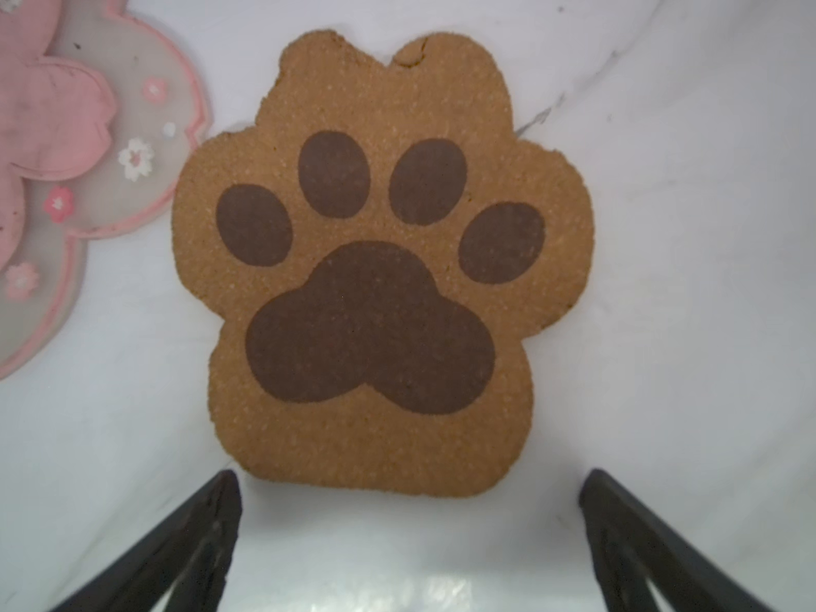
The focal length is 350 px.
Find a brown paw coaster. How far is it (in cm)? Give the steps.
Location: (383, 235)
Opposite edges: (363, 487), (395, 56)
Span in the image = √((395 - 363)² + (487 - 56)²) = 432 px
True span ≈ 11.2 cm
Depth = focal length · true span / span in the image = 350 · 11.2 / 432 = 9.1 cm
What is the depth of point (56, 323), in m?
0.105
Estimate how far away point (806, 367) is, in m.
0.096
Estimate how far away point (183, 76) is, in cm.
10.6
